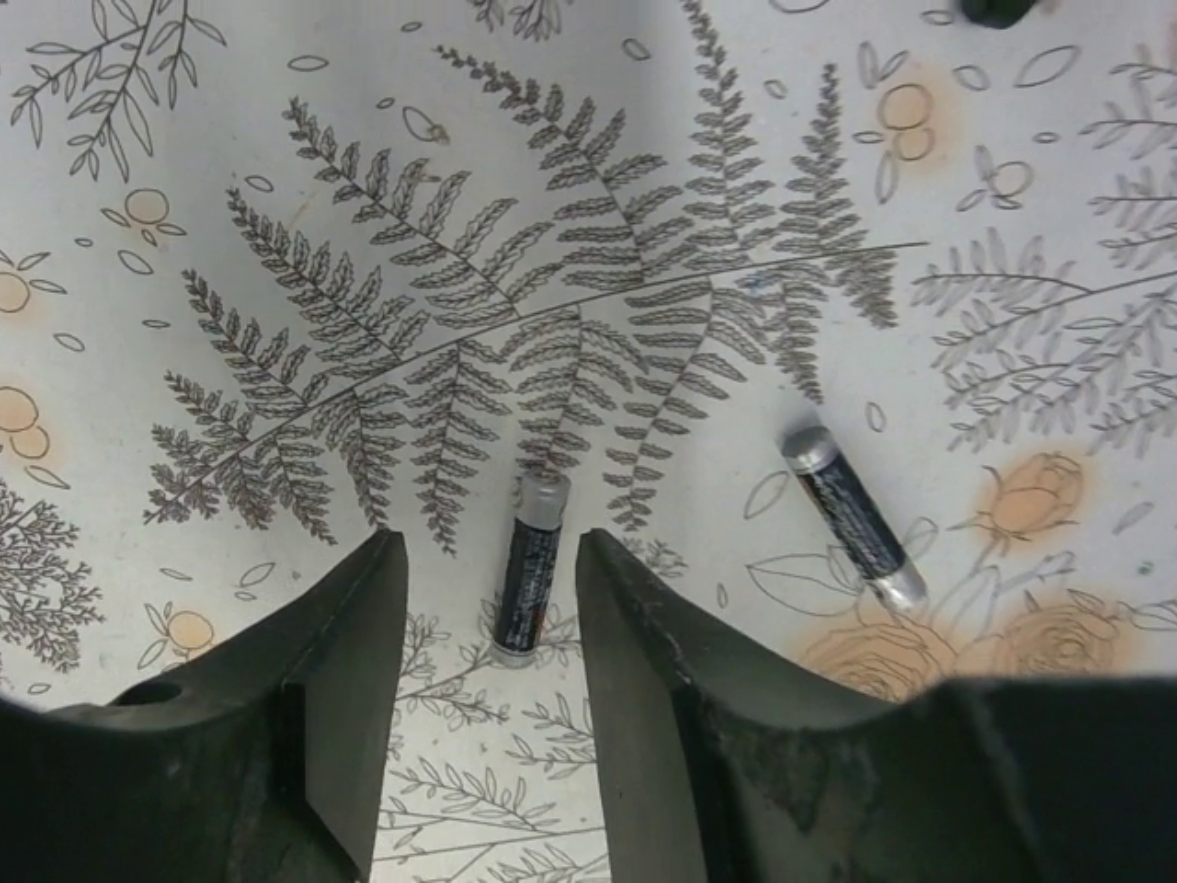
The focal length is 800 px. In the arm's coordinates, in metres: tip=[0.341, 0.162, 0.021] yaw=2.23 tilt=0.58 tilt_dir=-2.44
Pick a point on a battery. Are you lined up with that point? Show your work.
Battery: pixel (543, 486)
Going straight down, the gripper lands at: (493, 512)
Offset right in the image: about 0.010 m
Offset up in the image: about 0.005 m
Image right, in the arm's axes = (cos(yaw), sin(yaw)) = (cos(2.23), sin(2.23)) = (-0.612, 0.790)
Image up, in the arm's axes = (-sin(yaw), cos(yaw)) = (-0.790, -0.612)
Move = offset right * image right + offset up * image up = 0.010 * (-0.612, 0.790) + 0.005 * (-0.790, -0.612) = (-0.010, 0.005) m
Goal = tip + move = (0.341, 0.162) + (-0.010, 0.005) = (0.331, 0.167) m
Distance to move = sqrt((-0.010)^2 + 0.005^2) = 0.011 m
Lined up (within 0.02 m)? 0.011 < 0.02, so yes
